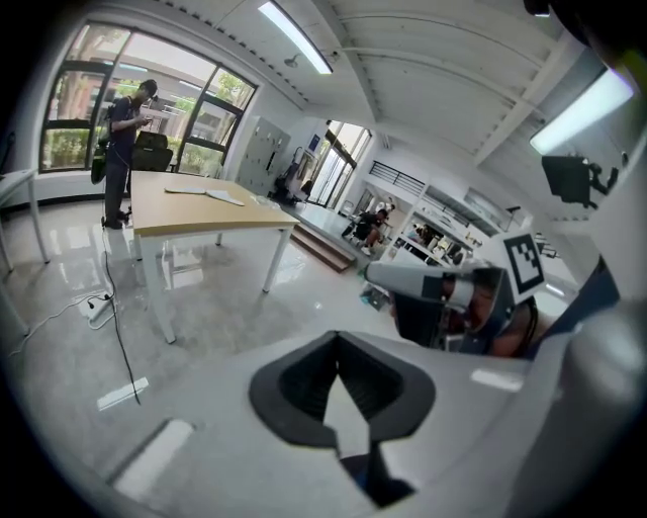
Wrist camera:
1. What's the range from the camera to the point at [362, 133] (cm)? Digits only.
562.3
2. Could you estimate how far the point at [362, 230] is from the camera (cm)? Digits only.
362.1
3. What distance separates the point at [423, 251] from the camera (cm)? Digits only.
189.0
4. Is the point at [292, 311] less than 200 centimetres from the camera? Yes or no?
Yes
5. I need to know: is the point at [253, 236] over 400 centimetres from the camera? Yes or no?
No
